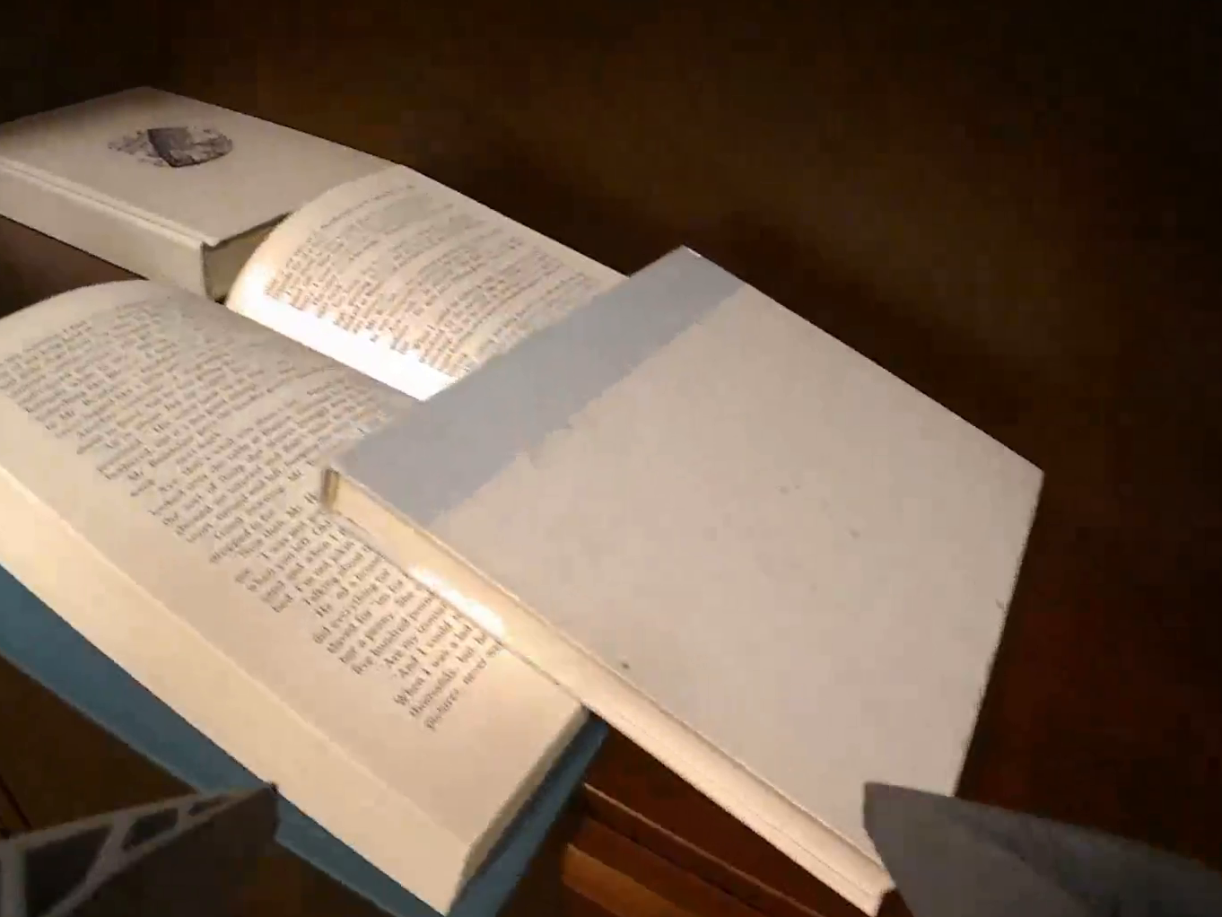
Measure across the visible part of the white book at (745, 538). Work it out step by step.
Physical size ≈ 19.6 cm
Edge pixels: (499, 358), (977, 709)
Apparent size = √((977 − 499)² + (709 − 358)²) = 593 px
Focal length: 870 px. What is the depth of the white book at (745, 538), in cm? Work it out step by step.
Depth = focal length × physical size ÷ apparent size = 870 × 19.6 ÷ 593 = 28.8 cm
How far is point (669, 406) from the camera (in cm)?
31.3
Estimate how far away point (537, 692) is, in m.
0.245
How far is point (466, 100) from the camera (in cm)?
46.0
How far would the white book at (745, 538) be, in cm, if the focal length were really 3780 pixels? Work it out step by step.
Depth = focal length × physical size ÷ apparent size = 3780 × 19.6 ÷ 593 = 124.9 cm
